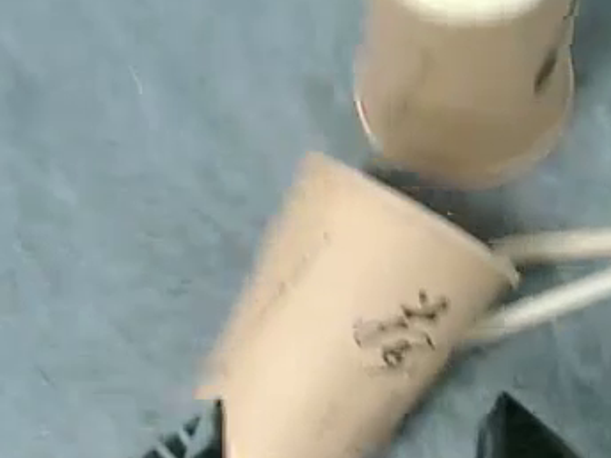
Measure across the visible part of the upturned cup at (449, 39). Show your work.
True size ≈ 5.6 cm
Edges: (363, 33), (569, 49)
Size in pixels = √((569 - 363)² + (49 - 33)²) = 207 px
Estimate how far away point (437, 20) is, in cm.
19.2
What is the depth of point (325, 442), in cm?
22.2
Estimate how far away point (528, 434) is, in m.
0.12
